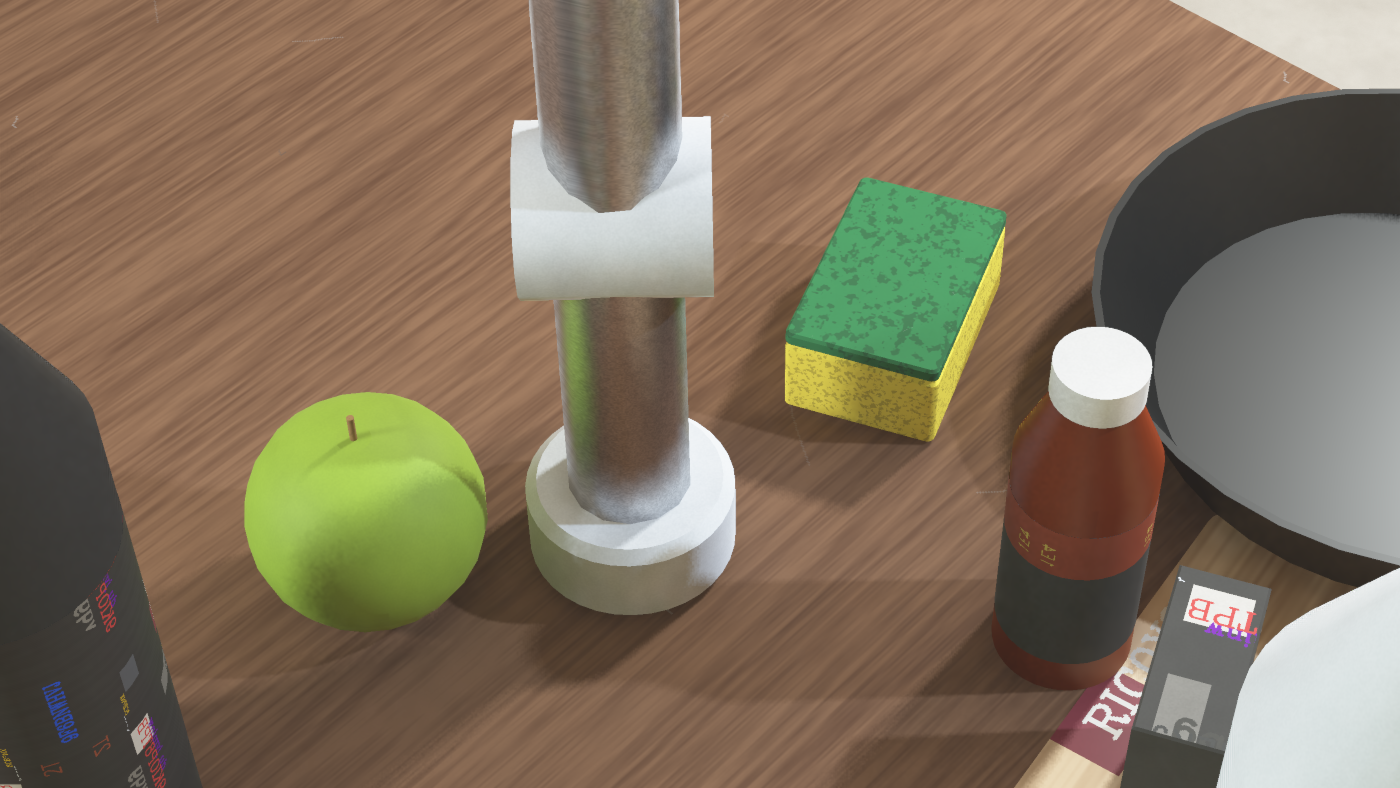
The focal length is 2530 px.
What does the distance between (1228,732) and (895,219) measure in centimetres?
28.1

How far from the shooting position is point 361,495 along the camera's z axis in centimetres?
81.7

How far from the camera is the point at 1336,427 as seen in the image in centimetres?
91.8

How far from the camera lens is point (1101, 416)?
2.487 ft

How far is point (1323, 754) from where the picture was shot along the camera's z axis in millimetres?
529

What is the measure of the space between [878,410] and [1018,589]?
11.8cm

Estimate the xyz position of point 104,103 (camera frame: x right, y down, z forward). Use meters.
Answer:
(-0.249, -0.121, 1.055)

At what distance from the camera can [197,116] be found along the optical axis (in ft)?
3.44

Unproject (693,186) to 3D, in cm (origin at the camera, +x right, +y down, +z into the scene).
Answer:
(-0.2, -6.1, 74.7)

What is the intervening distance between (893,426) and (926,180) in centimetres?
13.8

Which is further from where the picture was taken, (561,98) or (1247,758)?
(561,98)

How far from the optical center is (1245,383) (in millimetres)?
934

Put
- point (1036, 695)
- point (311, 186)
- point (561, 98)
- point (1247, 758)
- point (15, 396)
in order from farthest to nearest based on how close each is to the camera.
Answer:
point (311, 186) > point (1036, 695) > point (561, 98) > point (15, 396) > point (1247, 758)

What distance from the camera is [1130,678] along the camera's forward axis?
850 millimetres

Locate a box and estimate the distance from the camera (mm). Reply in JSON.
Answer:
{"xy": [1194, 681], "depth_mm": 743}

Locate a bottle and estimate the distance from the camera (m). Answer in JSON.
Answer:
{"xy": [1079, 515], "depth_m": 0.780}

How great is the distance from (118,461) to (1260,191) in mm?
447

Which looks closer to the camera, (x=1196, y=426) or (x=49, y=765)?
(x=49, y=765)

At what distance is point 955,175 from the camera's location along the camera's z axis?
1.02 meters
